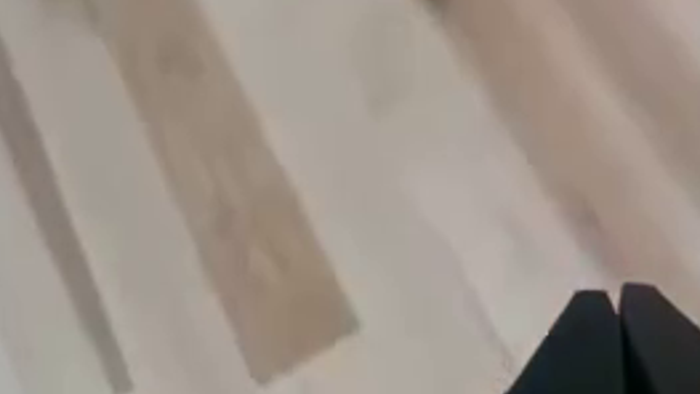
does the surface at (552, 166) sit further than 64 centimetres away from the lens
Reply YES or NO.
NO
The surface at (89, 211) — depth? Report lengths in cm. Just the number.
40.2
At what distance from the camera does the surface at (344, 70) appear? Report lengths in cm. Just the number.
38.5
What's the distance to the surface at (310, 200) from the camera position? Report lengths in cm. Just the number.
36.8
How far off is the surface at (310, 200) from the surface at (552, 166)? Report lengths in cm. Just the number.
10.2
What's the depth to the surface at (411, 302)? Report lengths in cm. Just the number.
34.0
